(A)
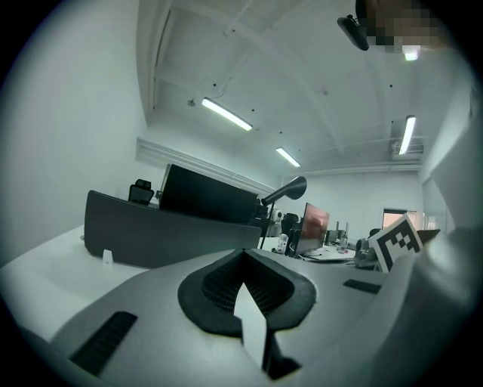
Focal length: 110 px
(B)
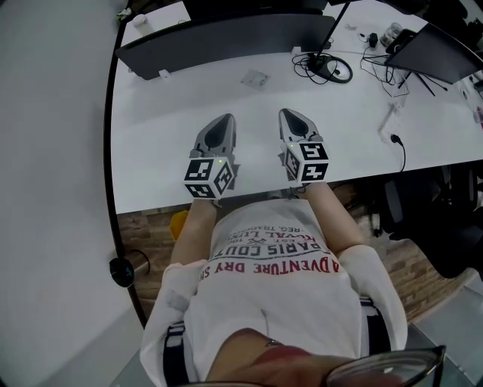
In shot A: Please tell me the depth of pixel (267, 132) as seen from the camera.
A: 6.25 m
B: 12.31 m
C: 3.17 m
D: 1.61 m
C
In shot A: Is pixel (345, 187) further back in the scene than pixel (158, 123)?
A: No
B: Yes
B
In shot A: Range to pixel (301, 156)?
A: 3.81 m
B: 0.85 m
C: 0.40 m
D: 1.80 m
A
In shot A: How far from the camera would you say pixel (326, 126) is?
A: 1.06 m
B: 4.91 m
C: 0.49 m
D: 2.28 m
D
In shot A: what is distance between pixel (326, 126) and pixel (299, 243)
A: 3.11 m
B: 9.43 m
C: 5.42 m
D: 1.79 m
A
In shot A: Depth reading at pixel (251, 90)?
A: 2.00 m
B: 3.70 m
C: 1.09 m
A
